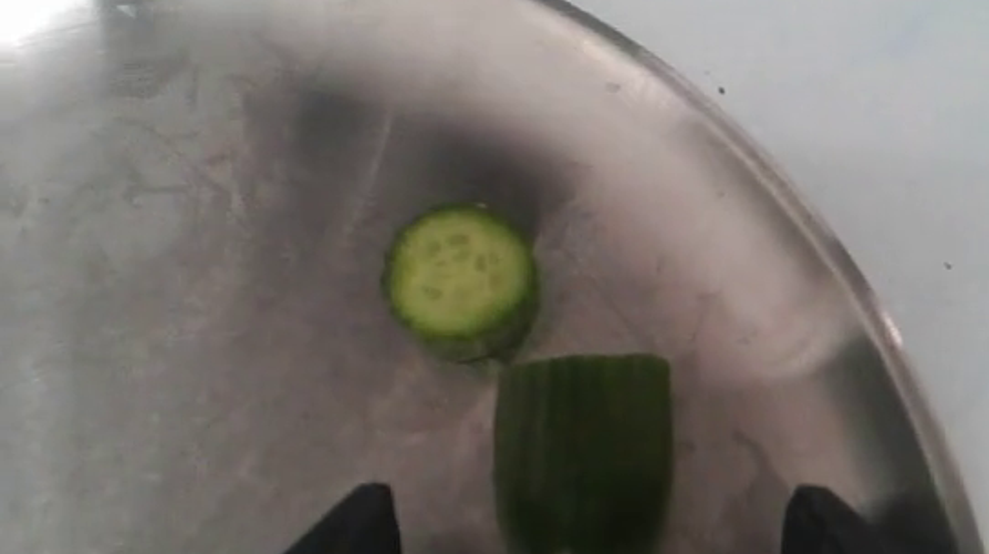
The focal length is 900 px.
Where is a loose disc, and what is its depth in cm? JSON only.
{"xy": [460, 277], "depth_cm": 13.5}
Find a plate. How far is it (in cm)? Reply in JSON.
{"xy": [185, 390], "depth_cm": 14.5}
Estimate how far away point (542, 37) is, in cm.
16.7
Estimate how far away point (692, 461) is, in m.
0.134
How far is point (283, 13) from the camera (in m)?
0.171
